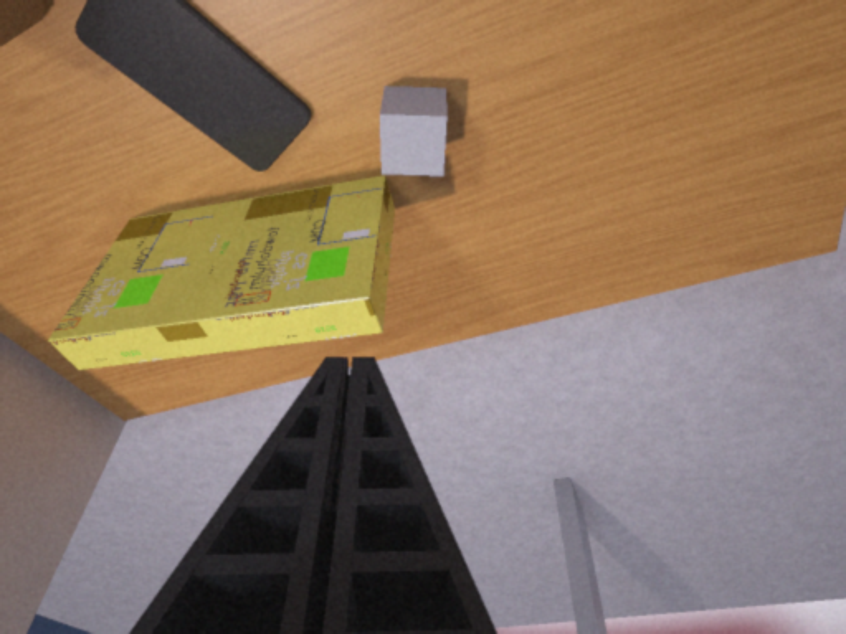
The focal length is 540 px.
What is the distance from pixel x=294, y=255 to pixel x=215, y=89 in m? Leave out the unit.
0.13
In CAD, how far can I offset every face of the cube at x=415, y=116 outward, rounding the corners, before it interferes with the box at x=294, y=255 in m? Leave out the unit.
0.03
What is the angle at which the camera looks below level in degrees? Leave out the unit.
44
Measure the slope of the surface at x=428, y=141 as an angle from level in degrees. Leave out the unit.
0
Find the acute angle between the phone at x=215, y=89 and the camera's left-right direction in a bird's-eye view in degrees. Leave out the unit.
45
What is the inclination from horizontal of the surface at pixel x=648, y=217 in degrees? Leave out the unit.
0
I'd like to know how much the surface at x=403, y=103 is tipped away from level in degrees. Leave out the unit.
90
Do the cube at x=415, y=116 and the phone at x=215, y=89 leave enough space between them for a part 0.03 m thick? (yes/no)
Yes.
